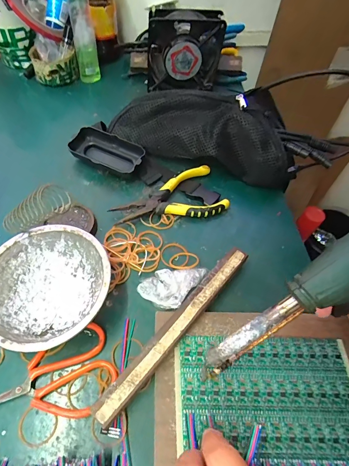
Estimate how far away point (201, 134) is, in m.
0.357
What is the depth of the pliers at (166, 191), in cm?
36.6
